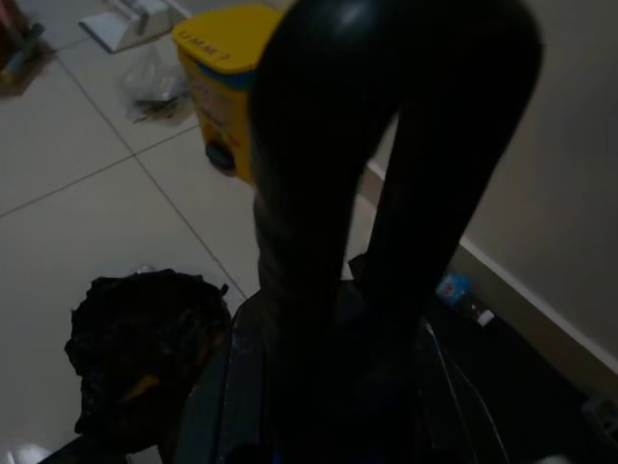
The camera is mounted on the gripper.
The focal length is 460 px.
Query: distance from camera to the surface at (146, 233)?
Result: Estimated at 88.1 cm.
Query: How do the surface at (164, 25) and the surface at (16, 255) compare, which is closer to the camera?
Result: The surface at (16, 255).
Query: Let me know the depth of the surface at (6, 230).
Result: Looks like 87.1 cm.
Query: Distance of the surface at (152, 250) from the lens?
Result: Somewhere near 85.8 cm.
